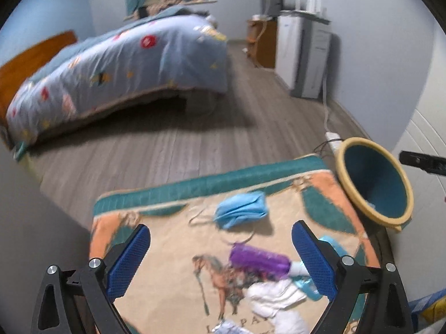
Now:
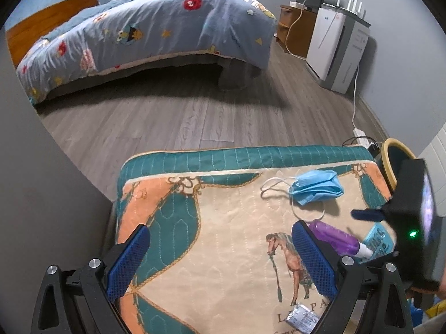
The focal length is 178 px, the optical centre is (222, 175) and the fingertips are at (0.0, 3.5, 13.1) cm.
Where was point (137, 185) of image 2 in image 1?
[99, 221]
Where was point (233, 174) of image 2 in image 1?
[165, 206]
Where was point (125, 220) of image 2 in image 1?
[92, 248]
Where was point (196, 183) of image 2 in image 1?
[137, 216]
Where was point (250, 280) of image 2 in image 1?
[179, 294]
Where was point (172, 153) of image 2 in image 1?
[123, 193]
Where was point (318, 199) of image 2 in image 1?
[243, 222]
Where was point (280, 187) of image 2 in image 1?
[206, 213]
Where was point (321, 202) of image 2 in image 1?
[249, 224]
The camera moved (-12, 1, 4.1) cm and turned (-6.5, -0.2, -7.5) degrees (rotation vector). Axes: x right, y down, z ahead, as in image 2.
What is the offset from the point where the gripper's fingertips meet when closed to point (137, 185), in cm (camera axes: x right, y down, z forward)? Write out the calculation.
Same point in image 1: (99, 221)
Lens distortion: too large to triangulate
Depth by eye: about 24.6 cm
Right of the camera: about -12.8 cm
Down from the camera: about 1.6 cm
Offset = (right, down, depth) - fingertips = (-12.8, 1.6, 24.6) - (0.0, 3.5, 13.1) = (-12.8, -1.9, 11.5) cm
Between the fingers? no
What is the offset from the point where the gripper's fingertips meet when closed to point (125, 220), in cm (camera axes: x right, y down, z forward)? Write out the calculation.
Same point in image 1: (92, 248)
Lens distortion: too large to triangulate
Depth by eye: about 21.9 cm
Right of the camera: about -13.7 cm
Down from the camera: about 6.5 cm
Offset = (right, down, depth) - fingertips = (-13.7, 6.5, 21.9) - (0.0, 3.5, 13.1) = (-13.7, 3.0, 8.8) cm
Between the fingers? no
